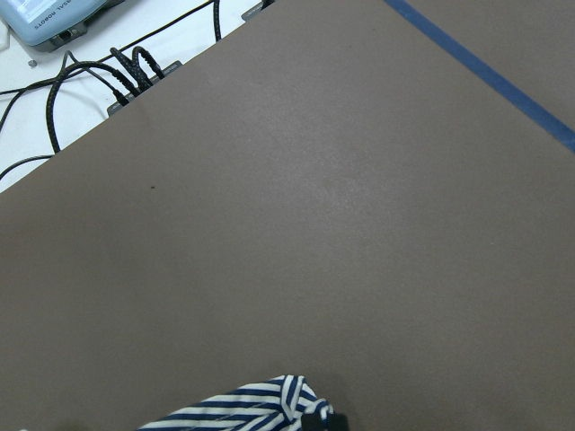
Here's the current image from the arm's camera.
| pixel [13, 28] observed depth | 51.8cm. |
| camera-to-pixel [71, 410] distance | 23.3cm. |
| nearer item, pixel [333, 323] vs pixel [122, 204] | Pixel [333, 323]. |
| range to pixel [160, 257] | 26.1cm. |
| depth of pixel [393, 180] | 24.9cm. |
